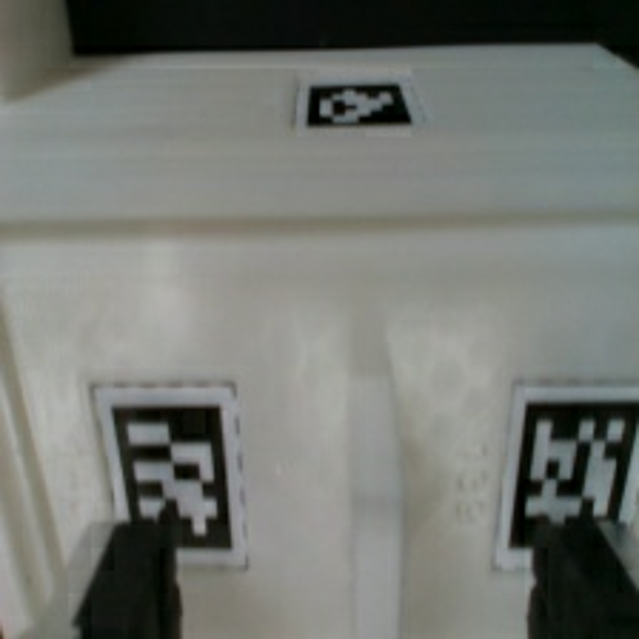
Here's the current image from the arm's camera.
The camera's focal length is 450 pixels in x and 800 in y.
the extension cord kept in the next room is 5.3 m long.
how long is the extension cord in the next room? the extension cord is 5.3 m long.
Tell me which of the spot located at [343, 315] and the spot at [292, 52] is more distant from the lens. spot at [292, 52]
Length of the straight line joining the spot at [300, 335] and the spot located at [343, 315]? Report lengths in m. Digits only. 0.007
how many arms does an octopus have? an octopus has eight arms.
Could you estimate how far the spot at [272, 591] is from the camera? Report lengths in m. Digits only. 0.091
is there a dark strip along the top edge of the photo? yes, there is
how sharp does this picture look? it's fairly blurry and low in detail.
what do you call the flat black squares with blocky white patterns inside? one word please markers
